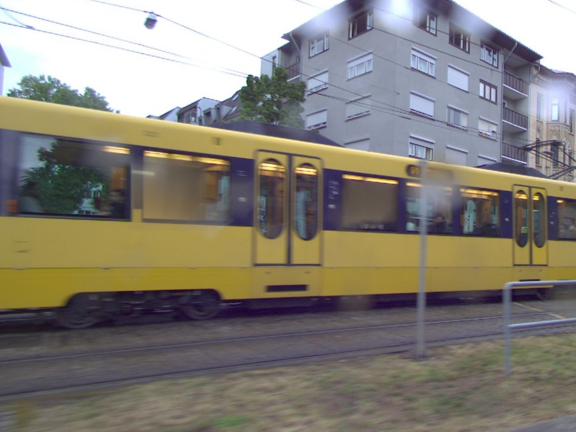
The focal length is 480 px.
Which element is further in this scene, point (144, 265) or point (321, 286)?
point (321, 286)

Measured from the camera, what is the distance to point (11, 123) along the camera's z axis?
7553 mm

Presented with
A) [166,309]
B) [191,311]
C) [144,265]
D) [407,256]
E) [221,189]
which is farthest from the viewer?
[221,189]

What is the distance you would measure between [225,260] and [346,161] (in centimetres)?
324

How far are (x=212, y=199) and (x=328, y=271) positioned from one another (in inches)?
126

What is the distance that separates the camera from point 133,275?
8.14m

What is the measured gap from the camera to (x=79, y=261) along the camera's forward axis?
7.82m

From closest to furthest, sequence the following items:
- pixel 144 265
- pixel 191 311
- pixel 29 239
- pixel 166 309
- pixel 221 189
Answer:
pixel 29 239, pixel 144 265, pixel 191 311, pixel 166 309, pixel 221 189

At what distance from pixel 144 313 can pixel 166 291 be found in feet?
1.70

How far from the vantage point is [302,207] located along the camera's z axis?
9.91 meters

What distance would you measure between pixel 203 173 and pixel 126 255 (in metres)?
3.55

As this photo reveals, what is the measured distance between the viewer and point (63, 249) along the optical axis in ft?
25.4

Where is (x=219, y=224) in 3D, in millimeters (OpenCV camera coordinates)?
(-1199, 158, 8799)

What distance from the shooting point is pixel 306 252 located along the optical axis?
950 cm

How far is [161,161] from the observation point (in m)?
10.7

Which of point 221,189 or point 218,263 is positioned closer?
point 218,263

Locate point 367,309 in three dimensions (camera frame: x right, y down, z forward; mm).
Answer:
(1686, 1892, 9954)

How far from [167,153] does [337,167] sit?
357cm

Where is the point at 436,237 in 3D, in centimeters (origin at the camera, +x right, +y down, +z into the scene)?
(351, 48, 1097)

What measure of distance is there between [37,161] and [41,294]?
1909 millimetres

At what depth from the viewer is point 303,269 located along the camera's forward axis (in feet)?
30.9

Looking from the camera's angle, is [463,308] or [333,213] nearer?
[333,213]

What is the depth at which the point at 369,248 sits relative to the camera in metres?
10.1
